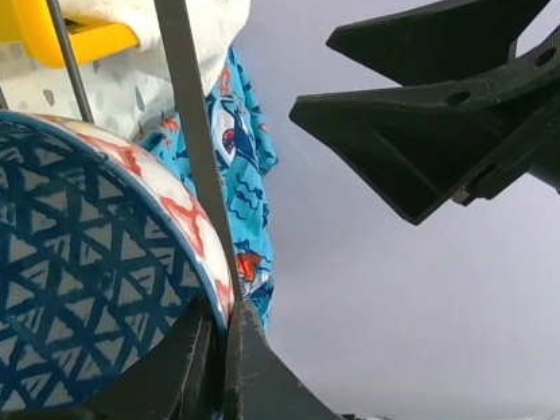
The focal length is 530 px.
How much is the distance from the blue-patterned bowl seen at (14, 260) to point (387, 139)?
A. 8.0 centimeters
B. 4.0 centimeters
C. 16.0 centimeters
C
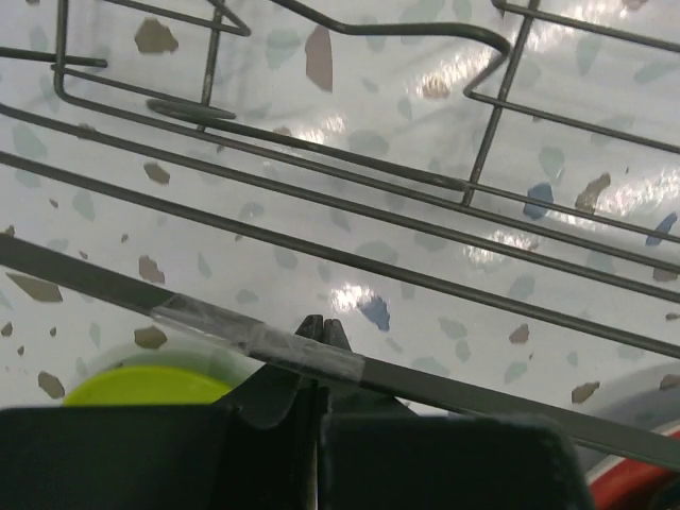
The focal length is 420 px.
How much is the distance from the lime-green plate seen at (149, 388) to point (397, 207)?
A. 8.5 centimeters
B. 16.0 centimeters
B
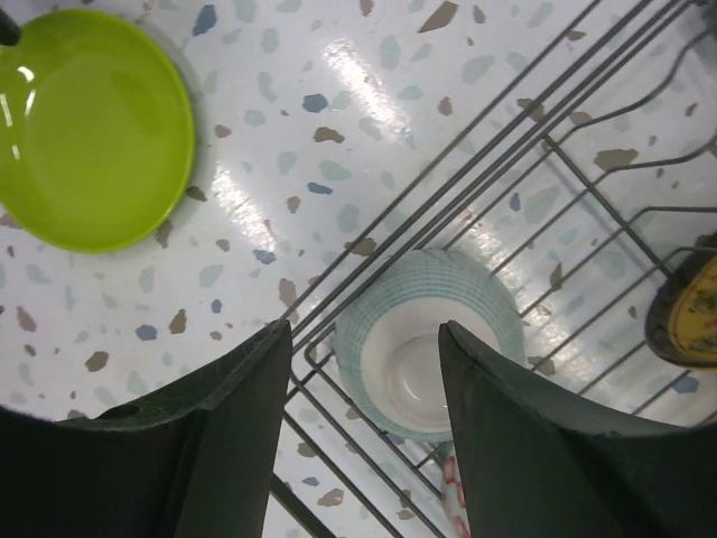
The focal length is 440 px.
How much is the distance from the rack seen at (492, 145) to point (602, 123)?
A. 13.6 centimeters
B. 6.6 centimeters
B
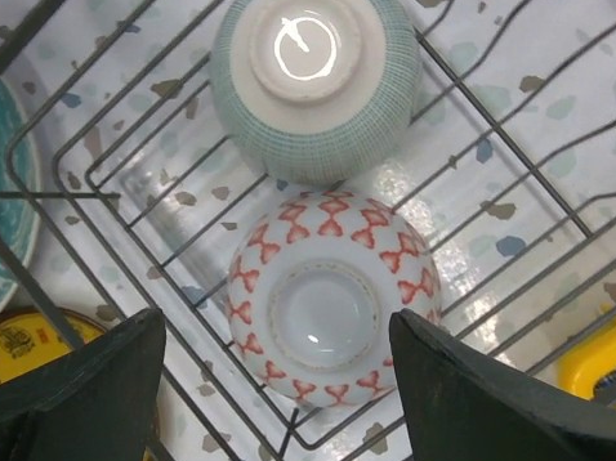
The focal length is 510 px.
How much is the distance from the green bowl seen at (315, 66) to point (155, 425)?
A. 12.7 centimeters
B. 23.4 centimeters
B
